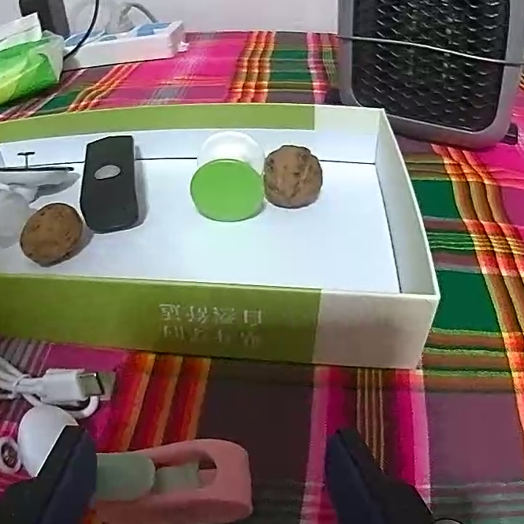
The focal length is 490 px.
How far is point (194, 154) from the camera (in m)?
0.267
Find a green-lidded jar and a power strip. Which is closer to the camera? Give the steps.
Green-lidded jar: pixel (227, 187), depth ≈ 21.2 cm
Power strip: pixel (131, 42), depth ≈ 43.1 cm
Compare the depths: 21.2 < 43.1
Closer to the camera: green-lidded jar
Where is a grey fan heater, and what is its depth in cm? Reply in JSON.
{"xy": [432, 42], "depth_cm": 22.5}
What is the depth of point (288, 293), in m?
0.140
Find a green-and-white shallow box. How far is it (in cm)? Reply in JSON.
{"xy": [290, 322], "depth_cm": 15.0}
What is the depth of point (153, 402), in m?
0.162
